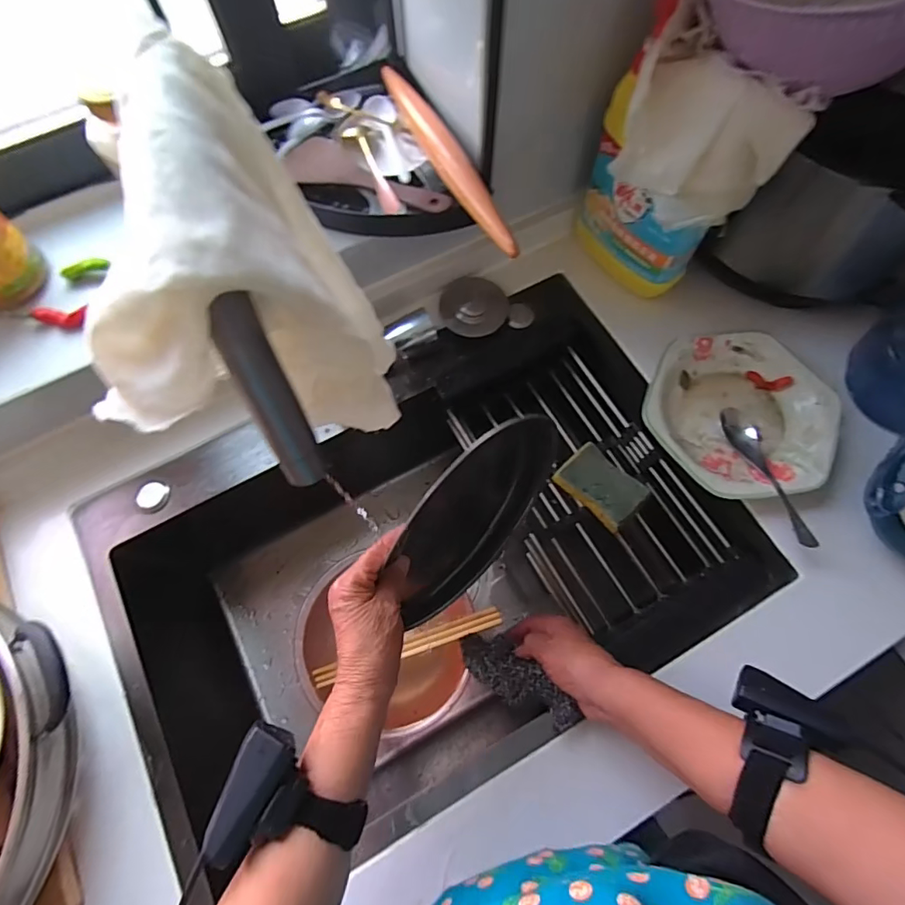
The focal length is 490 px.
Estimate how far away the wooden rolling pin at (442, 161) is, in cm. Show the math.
Edges: (385, 67), (516, 256)
Real span ≈ 23.0 cm
Span in the image = sqrt((516 - 385)^2 + (256 - 67)^2) = 230 px
Distance = focal length * real span / span in the image = 490 * 23.0 / 230 = 49.0 cm
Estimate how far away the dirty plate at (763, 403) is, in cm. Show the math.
Edges: (642, 415), (840, 415)
Real span ≈ 21.7 cm
Span in the image = 840 - 642 = 198 px
Distance = focal length * real span / span in the image = 490 * 21.7 / 198 = 53.7 cm
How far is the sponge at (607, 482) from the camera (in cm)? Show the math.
Edges: (570, 457), (635, 513)
Real span ≈ 10.4 cm
Span in the image = sqrt((635 - 570)^2 + (513 - 457)^2) = 86 px
Distance = focal length * real span / span in the image = 490 * 10.4 / 86 = 59.3 cm
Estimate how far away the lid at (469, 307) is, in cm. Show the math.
Edges: (438, 306), (510, 306)
Real span ≈ 8.8 cm
Span in the image = 510 - 438 = 72 px
Distance = focal length * real span / span in the image = 490 * 8.8 / 72 = 59.9 cm
